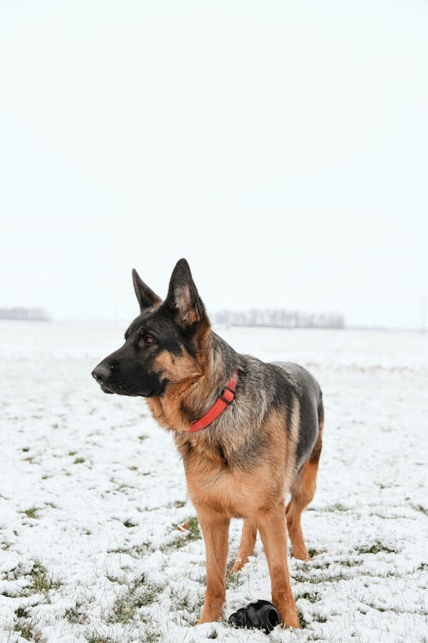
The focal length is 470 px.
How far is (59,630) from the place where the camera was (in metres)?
3.81

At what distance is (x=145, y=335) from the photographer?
4168 mm

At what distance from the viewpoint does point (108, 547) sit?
5.48m

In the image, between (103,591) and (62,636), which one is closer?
(62,636)

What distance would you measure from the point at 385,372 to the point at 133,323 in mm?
20544

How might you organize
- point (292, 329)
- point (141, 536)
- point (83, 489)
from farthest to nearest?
point (292, 329) > point (83, 489) > point (141, 536)

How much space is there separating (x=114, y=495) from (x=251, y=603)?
11.2 ft

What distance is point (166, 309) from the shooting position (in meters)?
4.15

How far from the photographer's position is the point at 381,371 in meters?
22.9

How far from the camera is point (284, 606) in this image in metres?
4.10

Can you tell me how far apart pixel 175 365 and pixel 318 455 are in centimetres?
277

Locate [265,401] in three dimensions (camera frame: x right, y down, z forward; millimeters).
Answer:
(482, 745, 4371)

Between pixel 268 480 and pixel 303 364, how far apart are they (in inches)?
836

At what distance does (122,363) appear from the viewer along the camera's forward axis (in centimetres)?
404

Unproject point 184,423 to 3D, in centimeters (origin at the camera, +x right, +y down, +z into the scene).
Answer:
(-26, 92, 421)

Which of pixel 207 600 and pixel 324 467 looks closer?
pixel 207 600

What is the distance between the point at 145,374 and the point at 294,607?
7.96 ft

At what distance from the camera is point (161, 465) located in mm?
8656

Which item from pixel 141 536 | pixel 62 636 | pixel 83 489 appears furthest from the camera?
pixel 83 489

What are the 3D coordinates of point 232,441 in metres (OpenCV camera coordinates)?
(0.16, 1.04, 4.08)

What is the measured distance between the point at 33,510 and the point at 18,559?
57.4 inches

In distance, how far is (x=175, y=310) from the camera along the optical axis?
13.6 feet
